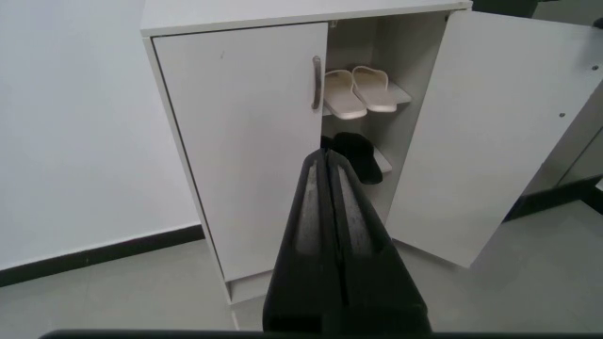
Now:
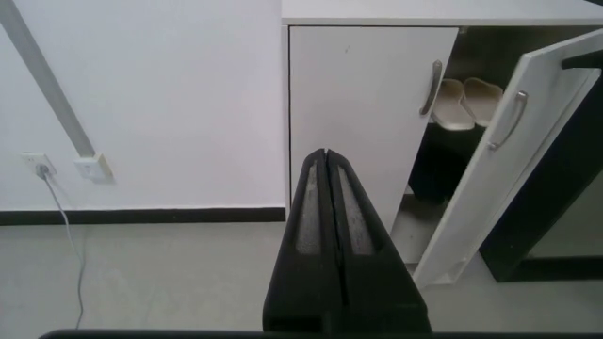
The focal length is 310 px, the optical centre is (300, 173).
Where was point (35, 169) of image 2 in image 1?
out of view
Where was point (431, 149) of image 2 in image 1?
[341, 138]
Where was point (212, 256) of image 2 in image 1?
[140, 291]
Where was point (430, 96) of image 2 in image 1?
[317, 91]
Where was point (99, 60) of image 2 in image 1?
out of view
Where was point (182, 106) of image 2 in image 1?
[66, 136]
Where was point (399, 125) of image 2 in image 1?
[296, 123]
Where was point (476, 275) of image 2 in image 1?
[404, 246]
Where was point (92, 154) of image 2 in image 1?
out of view
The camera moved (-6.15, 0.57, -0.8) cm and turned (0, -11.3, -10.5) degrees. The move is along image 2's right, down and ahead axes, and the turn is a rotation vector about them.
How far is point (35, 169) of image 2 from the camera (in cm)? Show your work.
Same point in image 1: out of view, so can't triangulate
Estimated depth ≈ 94.8 cm
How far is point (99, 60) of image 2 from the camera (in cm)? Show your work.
Same point in image 1: out of view, so can't triangulate
Estimated depth ≈ 73.5 cm
